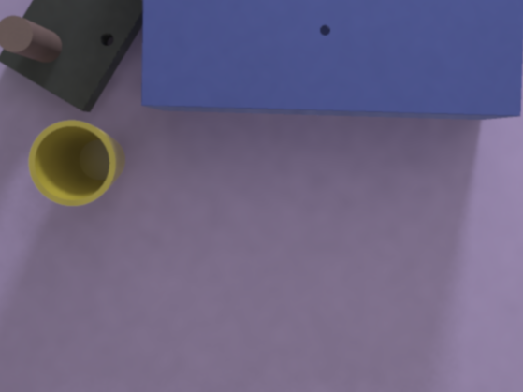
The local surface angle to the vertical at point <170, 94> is 90 deg.
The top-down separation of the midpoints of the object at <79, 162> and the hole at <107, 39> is 7cm.
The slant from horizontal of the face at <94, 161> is 0 deg.
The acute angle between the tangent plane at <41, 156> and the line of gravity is 6 deg.
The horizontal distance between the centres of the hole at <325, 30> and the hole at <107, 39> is 13cm.
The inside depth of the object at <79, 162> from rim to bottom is 6cm.
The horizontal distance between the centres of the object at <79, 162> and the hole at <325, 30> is 16cm.
